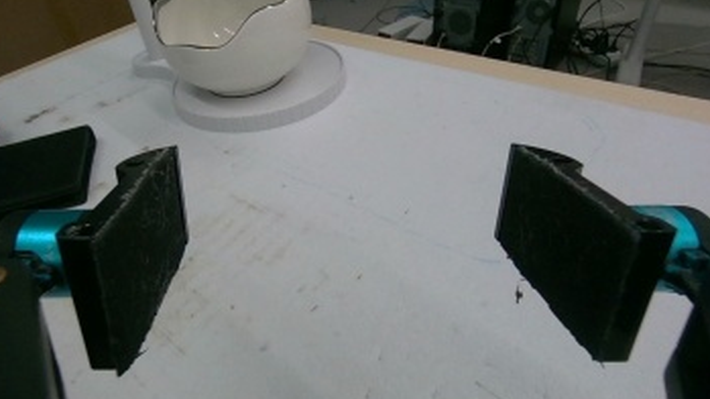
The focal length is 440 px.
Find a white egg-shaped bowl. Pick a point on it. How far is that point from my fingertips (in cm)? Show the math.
Where the fingertips would meet: pixel (341, 222), depth ≈ 11.2 cm
White egg-shaped bowl: pixel (222, 51), depth ≈ 34.0 cm
Ahead = object depth - fingertip depth = 34.0 - 11.2 = 22.8 cm
Right of the fingertips ≈ -7.3 cm
Down from the fingertips ≈ -11.8 cm
Total distance = √(ahead² + right² + down²) = √(22.8² + (-7.3)² + (-11.8)²) = 26.7 cm
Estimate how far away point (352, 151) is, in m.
0.334
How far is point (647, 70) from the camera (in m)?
1.628
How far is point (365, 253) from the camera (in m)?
0.255
